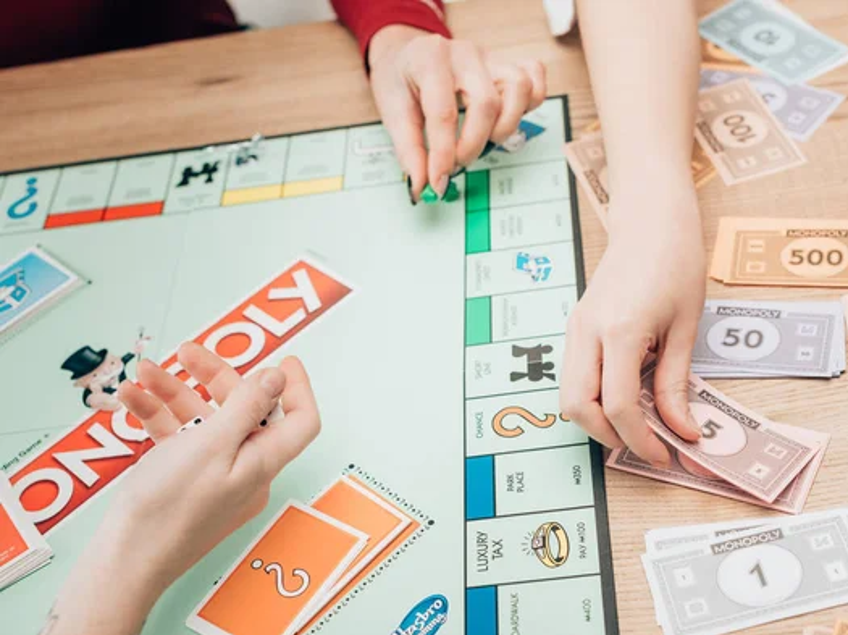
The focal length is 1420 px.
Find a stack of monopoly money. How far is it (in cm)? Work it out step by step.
Pixel: (730, 451)
Edges: (646, 422), (816, 474)
Size in pixels = sqrt((816 - 646)^2 + (474 - 422)^2) = 178 px
Actual size: about 8.2 cm
Depth = focal length * actual size / size in pixels = 1420 * 8.2 / 178 = 65.4 cm
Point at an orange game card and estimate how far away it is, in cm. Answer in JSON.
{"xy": [367, 521], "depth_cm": 66.3}
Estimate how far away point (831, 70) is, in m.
0.802
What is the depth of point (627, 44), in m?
0.773
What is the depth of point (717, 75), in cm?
82.0
